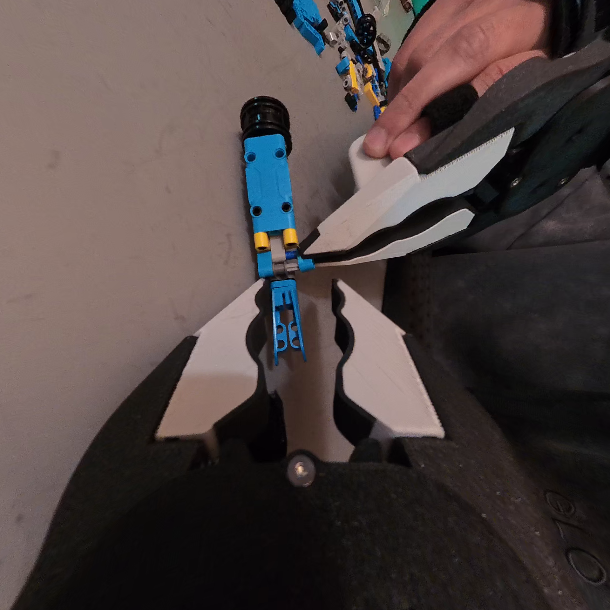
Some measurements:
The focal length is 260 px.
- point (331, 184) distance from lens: 0.24 metres
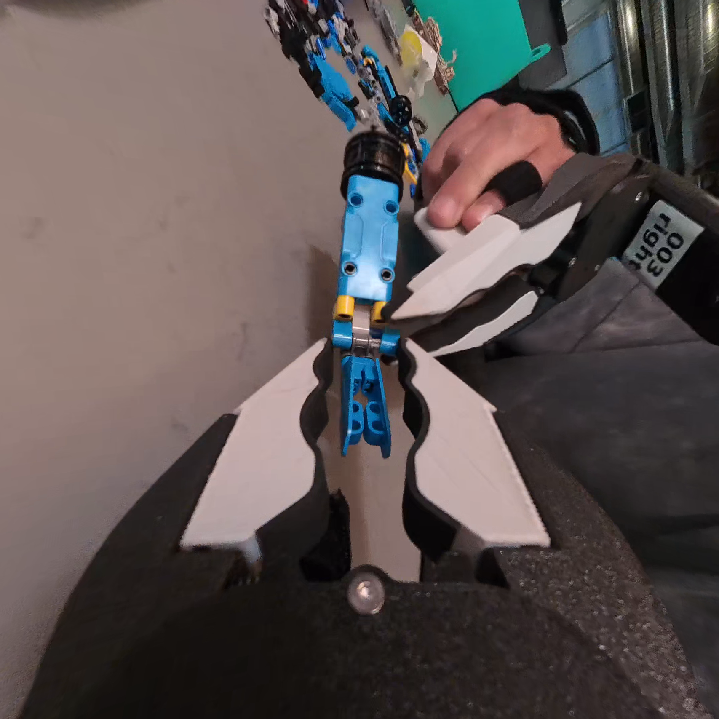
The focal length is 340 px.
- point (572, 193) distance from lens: 0.14 metres
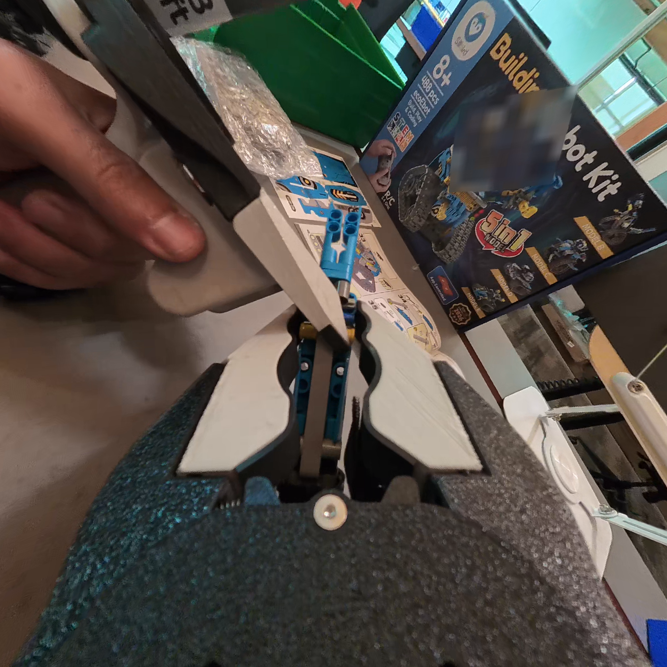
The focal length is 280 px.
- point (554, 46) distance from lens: 3.08 metres
